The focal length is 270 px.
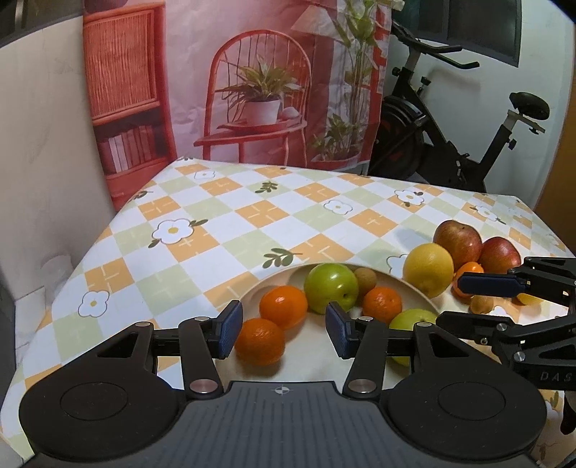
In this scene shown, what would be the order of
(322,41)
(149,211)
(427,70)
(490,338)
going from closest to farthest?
(490,338), (149,211), (322,41), (427,70)

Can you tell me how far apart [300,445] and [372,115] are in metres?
1.389

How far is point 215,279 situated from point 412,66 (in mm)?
1399

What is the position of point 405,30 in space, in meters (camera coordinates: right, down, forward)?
(0.639, -1.111, 0.965)

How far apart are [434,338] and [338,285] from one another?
5.22 inches

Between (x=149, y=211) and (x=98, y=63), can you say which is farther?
(x=98, y=63)

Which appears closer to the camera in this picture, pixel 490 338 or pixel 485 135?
pixel 490 338

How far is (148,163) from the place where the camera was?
0.658 m

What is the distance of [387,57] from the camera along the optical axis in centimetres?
101.3

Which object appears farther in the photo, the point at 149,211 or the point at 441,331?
the point at 149,211

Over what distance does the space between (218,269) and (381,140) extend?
4.454ft

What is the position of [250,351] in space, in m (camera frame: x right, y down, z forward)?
(-0.023, 0.076, 0.177)

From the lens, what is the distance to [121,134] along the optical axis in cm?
56.2

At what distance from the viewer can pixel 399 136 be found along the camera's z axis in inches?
48.75

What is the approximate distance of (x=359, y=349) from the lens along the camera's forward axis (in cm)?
8.1

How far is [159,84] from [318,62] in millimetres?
587

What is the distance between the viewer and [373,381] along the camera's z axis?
60 millimetres

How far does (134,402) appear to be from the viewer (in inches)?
1.88

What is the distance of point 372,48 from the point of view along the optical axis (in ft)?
3.063

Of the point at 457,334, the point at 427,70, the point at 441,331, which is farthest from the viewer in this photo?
the point at 427,70

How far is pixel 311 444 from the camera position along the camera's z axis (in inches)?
1.59

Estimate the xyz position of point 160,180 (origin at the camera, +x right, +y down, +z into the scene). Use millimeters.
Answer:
(-224, -115, 449)

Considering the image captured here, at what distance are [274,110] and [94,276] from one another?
794mm
